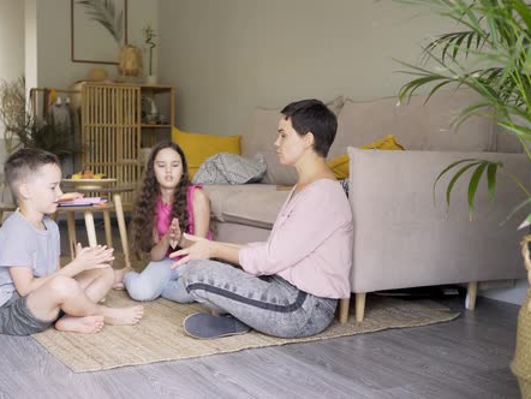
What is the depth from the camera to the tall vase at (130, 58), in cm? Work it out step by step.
Edge pixels: (130, 44), (130, 76)
Physical size across the line of sight ≈ 26.2 cm
Size in the image = 76 - 44 = 32 px
Focal length ≈ 750 px
Distance = focal length × physical size / size in the image = 750 × 26.2 / 32 = 614.1 cm
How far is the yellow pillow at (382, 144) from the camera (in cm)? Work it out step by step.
Edge pixels: (332, 171), (397, 140)
Physical size across the line of sight ≈ 31.1 cm
Size in the image = √((397 - 332)² + (171 - 140)²) = 72 px
Distance = focal length × physical size / size in the image = 750 × 31.1 / 72 = 324.0 cm
